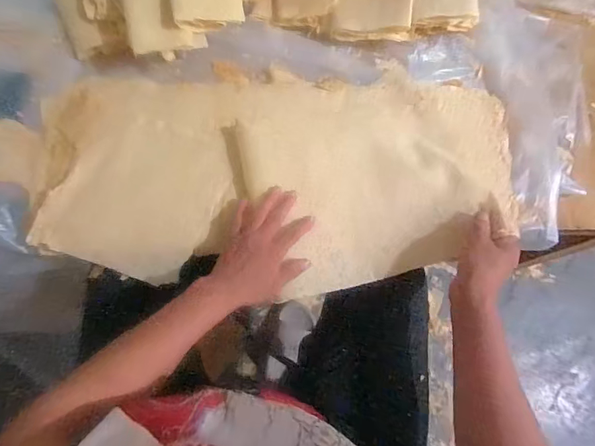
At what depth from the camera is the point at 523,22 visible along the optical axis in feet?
2.271

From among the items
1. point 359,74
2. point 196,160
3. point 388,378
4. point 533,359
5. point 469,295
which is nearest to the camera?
point 469,295

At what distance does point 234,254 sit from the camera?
21.47 inches

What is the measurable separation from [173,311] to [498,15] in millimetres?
702

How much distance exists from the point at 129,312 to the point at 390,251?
38.2cm

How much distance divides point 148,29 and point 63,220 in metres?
0.320

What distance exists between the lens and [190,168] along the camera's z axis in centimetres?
63.1

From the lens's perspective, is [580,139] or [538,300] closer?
[580,139]

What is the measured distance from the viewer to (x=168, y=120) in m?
0.648

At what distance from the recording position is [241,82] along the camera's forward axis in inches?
26.93

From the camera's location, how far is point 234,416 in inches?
14.82

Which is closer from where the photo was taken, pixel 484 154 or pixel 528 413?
pixel 528 413

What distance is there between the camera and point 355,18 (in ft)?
2.262

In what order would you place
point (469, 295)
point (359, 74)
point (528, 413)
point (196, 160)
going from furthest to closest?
point (359, 74) → point (196, 160) → point (469, 295) → point (528, 413)

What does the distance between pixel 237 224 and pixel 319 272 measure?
0.130 meters

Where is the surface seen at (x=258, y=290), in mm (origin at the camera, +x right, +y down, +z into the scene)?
(-50, 83, 529)

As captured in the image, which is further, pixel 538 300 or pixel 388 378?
pixel 538 300

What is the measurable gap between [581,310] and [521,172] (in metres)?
0.664

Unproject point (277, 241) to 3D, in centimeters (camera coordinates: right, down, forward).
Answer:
(-2.8, 2.3, 56.1)

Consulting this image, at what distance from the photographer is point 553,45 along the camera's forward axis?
0.702 meters

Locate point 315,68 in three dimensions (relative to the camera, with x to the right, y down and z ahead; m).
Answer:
(0.030, -0.268, 0.702)

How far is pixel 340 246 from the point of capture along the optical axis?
0.593m

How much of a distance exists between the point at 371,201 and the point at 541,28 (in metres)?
0.429
